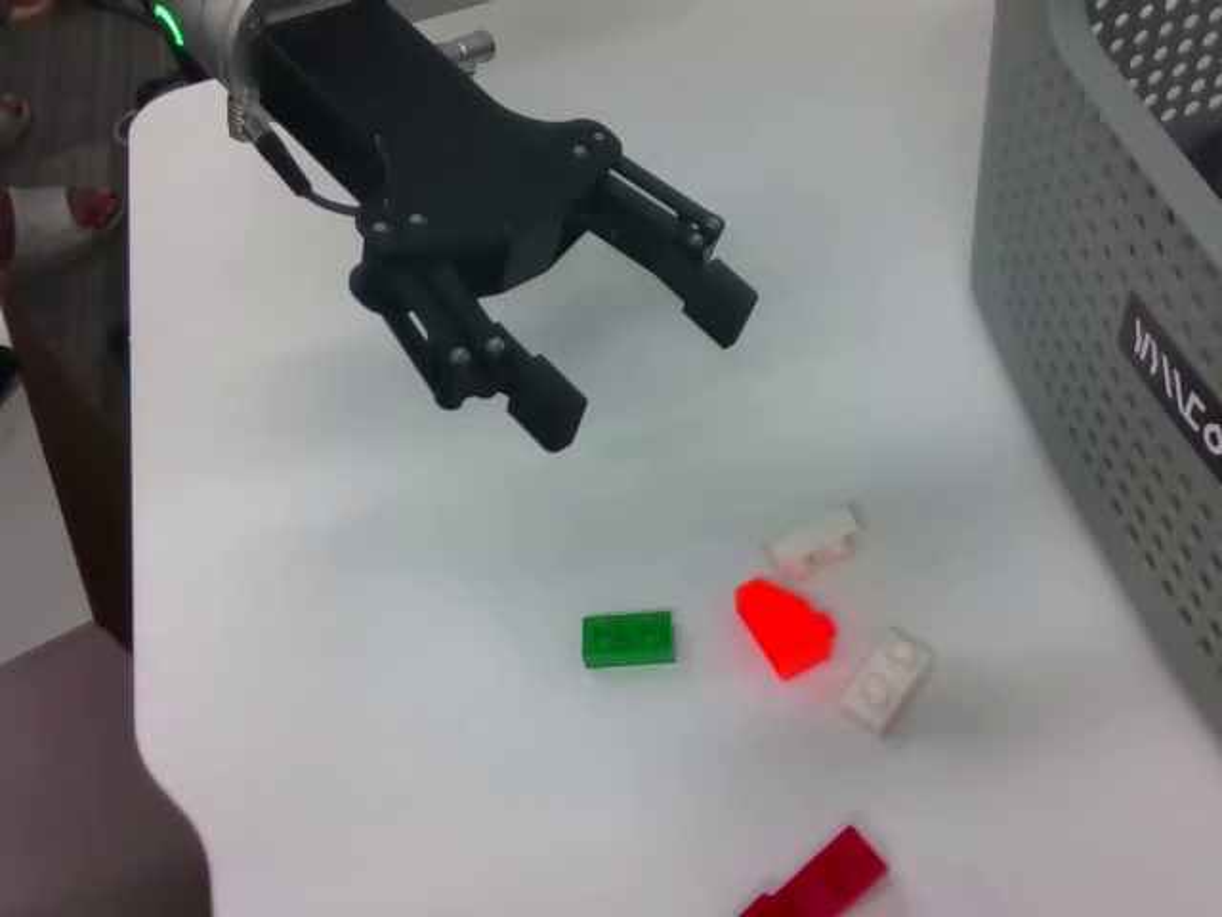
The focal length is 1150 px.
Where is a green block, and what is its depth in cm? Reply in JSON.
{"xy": [631, 639], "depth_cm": 39.5}
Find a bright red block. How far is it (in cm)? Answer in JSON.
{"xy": [787, 627], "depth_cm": 38.6}
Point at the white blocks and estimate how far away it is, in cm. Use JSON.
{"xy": [810, 543], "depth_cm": 40.6}
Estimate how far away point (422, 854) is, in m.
0.37
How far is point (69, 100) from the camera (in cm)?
197.2
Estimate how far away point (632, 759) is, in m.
0.38
